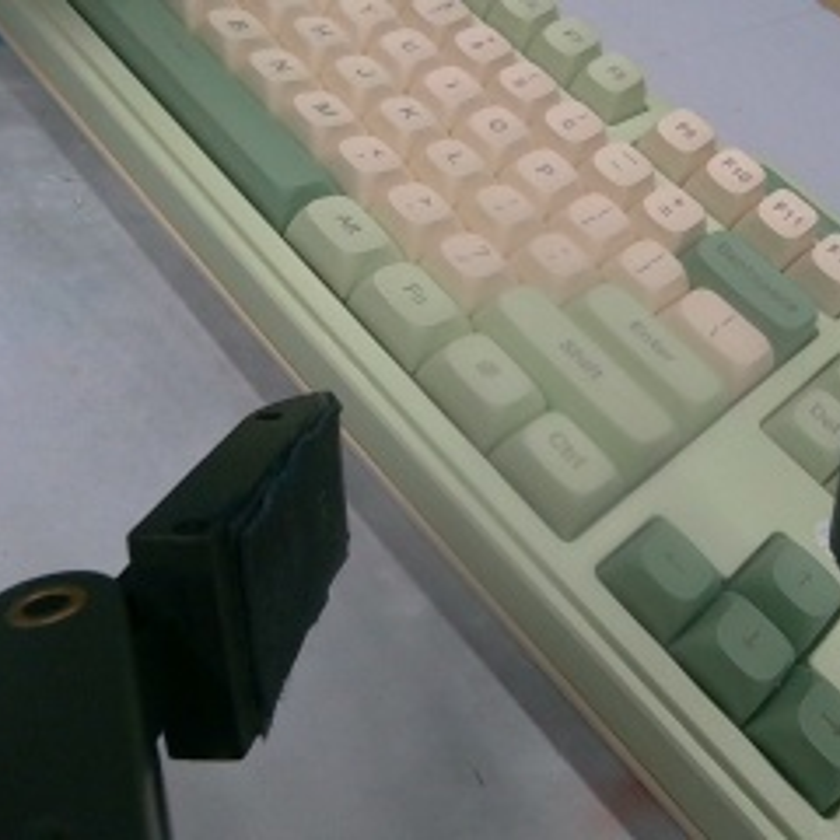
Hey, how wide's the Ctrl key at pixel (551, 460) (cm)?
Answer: I'd estimate 2.2 cm.
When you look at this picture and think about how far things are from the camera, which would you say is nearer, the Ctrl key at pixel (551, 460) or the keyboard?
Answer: The Ctrl key is nearer the lens.
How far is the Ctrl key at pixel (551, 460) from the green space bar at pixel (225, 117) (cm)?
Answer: I get 11.3 cm.
